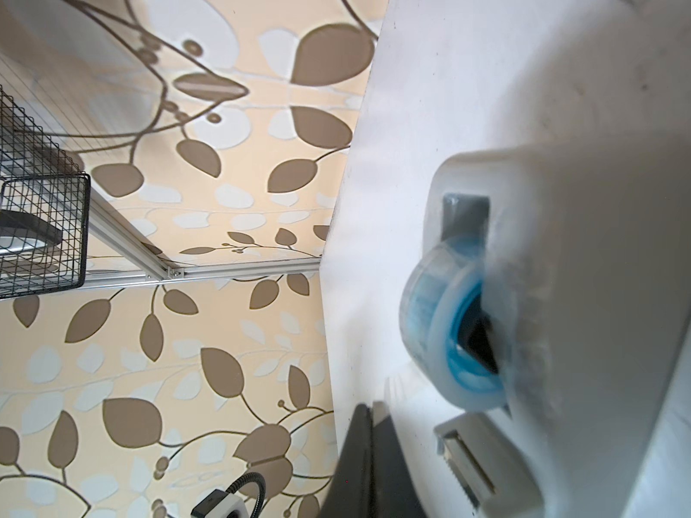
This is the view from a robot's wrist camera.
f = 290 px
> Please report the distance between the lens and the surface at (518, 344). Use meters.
approximately 0.06 m
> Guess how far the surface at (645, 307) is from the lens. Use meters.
approximately 0.06 m
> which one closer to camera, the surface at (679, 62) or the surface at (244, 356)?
the surface at (679, 62)
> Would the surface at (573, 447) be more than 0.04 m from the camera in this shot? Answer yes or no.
yes
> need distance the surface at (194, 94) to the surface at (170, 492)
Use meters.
approximately 0.82 m
